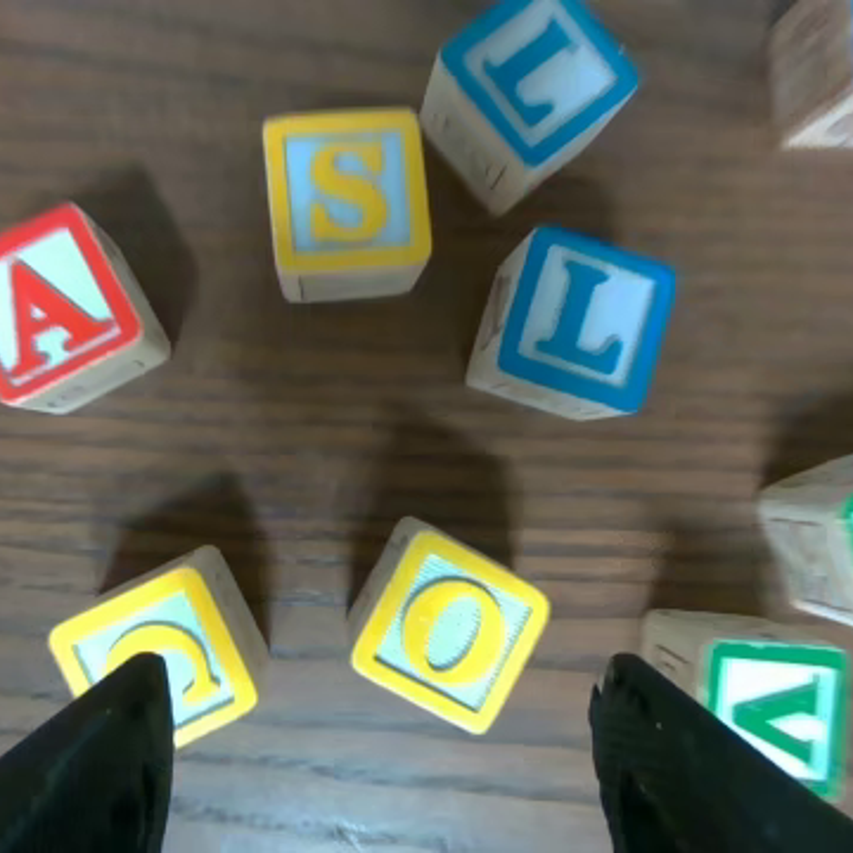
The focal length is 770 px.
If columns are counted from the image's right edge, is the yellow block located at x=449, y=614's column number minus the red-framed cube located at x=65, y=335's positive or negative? negative
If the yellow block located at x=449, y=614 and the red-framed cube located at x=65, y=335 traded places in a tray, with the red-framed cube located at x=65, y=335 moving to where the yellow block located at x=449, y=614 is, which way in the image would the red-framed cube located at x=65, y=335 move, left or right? right
